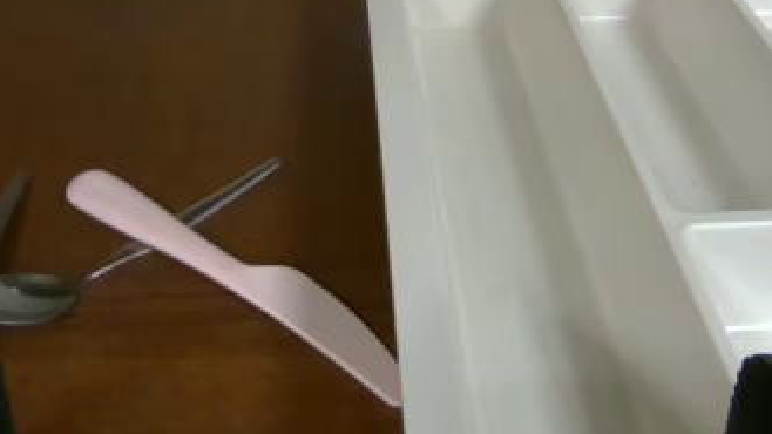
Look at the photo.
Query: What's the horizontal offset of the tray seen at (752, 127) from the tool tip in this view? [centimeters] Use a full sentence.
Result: The lateral shift required before the jaws line up with the tray seen at (752, 127) is 16.7 cm to the right.
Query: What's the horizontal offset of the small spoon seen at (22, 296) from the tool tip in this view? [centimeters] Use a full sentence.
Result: The lateral shift required before the jaws line up with the small spoon seen at (22, 296) is 13.0 cm to the left.
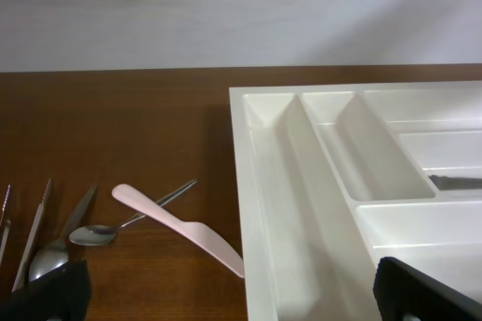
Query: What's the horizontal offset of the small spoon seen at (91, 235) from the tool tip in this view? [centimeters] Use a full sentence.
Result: The lateral shift required before the jaws line up with the small spoon seen at (91, 235) is 13.2 cm to the left.
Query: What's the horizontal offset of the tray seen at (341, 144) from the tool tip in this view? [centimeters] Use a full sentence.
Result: The lateral shift required before the jaws line up with the tray seen at (341, 144) is 14.2 cm to the right.
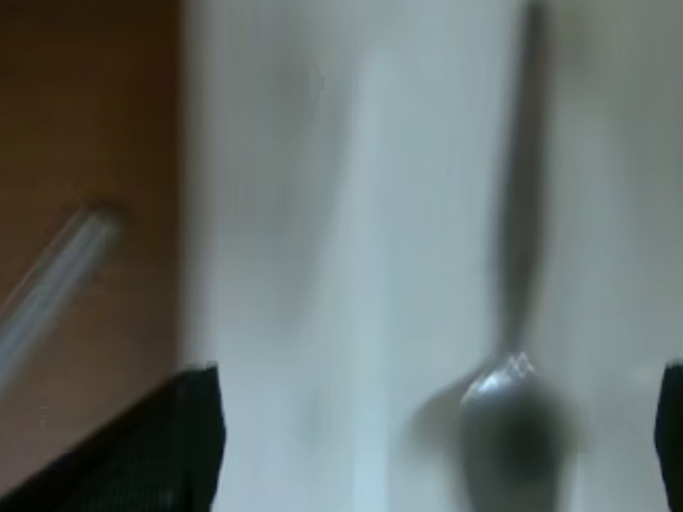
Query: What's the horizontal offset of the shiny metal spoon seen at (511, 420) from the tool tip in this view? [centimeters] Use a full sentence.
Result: The lateral shift required before the jaws line up with the shiny metal spoon seen at (511, 420) is 1.8 cm to the right.
